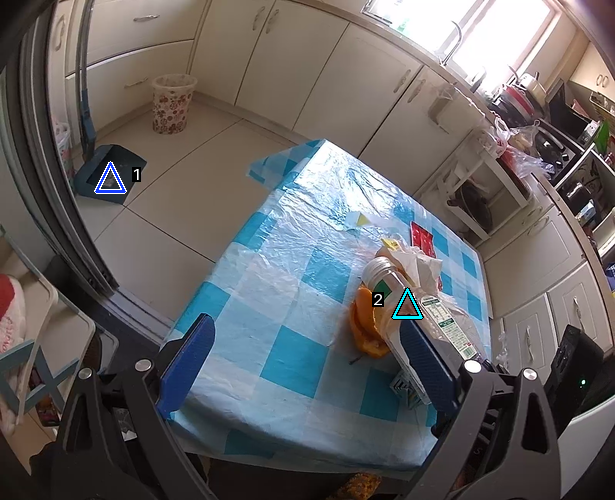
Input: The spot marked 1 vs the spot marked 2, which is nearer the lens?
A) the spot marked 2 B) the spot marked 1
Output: A
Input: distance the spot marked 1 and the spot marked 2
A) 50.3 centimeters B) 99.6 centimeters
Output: B
